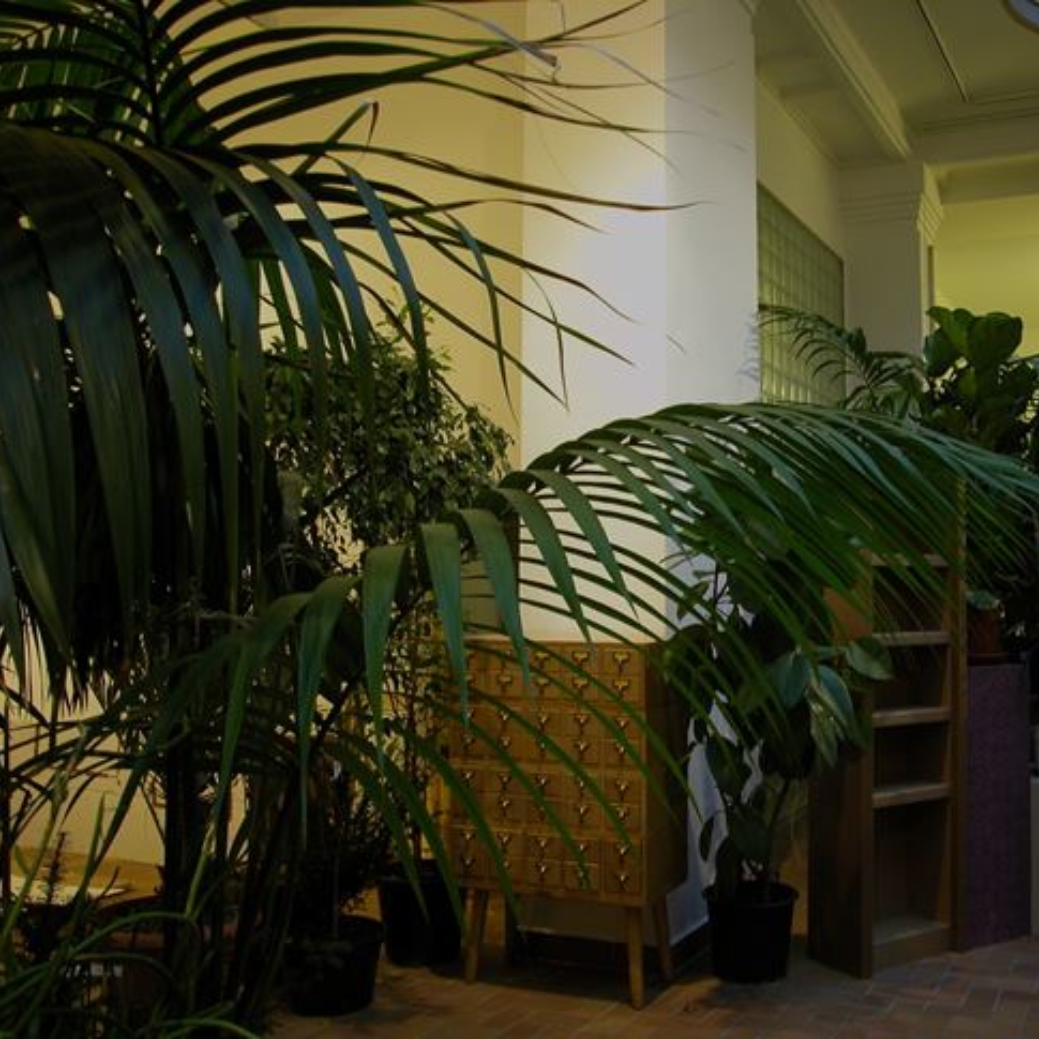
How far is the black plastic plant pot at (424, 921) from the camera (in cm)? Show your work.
Opposite edges: (419, 860), (419, 967)
Physical size ≈ 39.1 cm
Size in pixels = 967 - 860 = 107 px
Focal length ≈ 1200 px
Depth = focal length * physical size / size in pixels = 1200 * 39.1 / 107 = 438.5 cm
